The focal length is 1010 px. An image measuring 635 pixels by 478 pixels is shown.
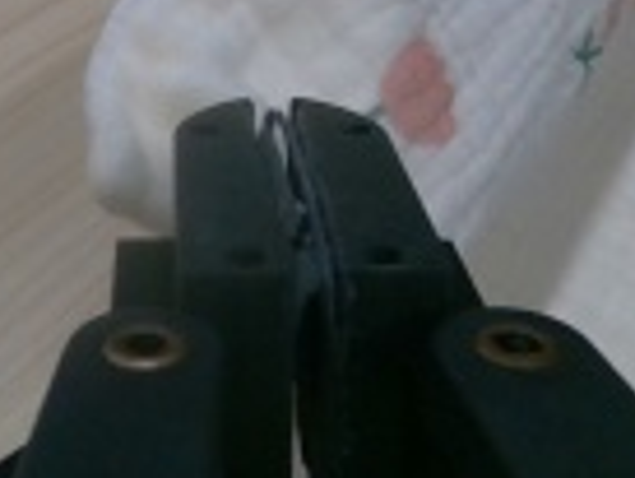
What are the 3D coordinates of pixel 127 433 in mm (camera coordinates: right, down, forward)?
(-12, 12, 64)

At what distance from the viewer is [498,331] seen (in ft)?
0.25

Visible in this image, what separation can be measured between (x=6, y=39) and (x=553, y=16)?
15.4 centimetres

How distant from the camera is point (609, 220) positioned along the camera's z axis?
0.28 metres

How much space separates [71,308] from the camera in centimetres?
22.0

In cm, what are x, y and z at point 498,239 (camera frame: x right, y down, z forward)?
(4.4, -0.1, 26.4)

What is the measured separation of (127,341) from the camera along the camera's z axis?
0.07 metres

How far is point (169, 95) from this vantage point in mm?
120

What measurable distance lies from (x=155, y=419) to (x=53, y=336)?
157mm

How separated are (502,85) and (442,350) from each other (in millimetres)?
107

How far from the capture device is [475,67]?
0.552 feet

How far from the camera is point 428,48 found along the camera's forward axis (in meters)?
0.16

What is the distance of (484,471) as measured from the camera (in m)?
0.07

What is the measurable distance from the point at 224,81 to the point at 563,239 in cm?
16.3

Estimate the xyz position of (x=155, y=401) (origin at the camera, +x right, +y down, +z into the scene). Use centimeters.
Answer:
(-1.1, 1.1, 6.7)

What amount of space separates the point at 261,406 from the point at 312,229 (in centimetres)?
1.8

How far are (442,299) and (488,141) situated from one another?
0.09m

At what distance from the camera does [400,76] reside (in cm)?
15.4
